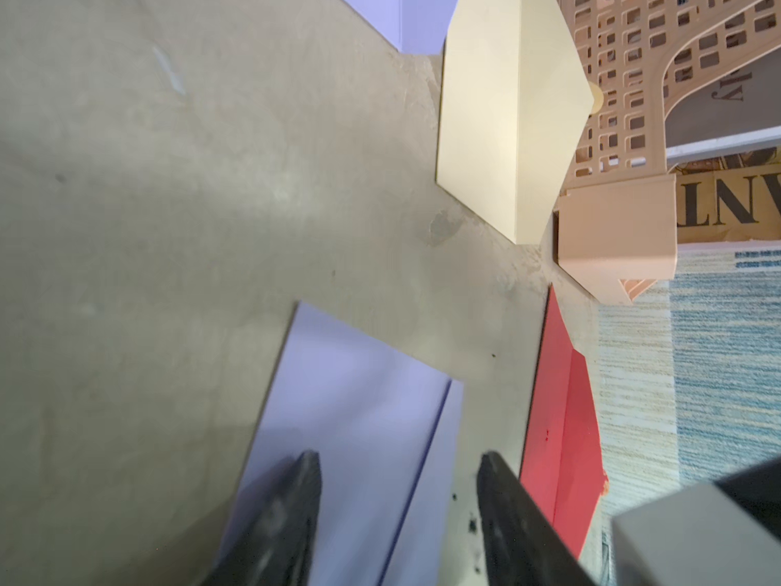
- Measured from the camera, is the purple envelope located at 358,403 farther or closer than the cream envelope located at 516,90?
a. farther
b. closer
- b. closer
- Is the gripper's aim within 3.6 centimeters of the purple envelope located at 358,403?
a. Yes
b. No
- a. Yes
- With respect to the cream envelope located at 516,90, does the purple envelope located at 358,403 appear down or up in the frame?
a. up
b. down
- b. down
- Getting the cream envelope located at 516,90 to the purple envelope located at 358,403 means moving it which way on screen, right or left?
a. right
b. left
- b. left
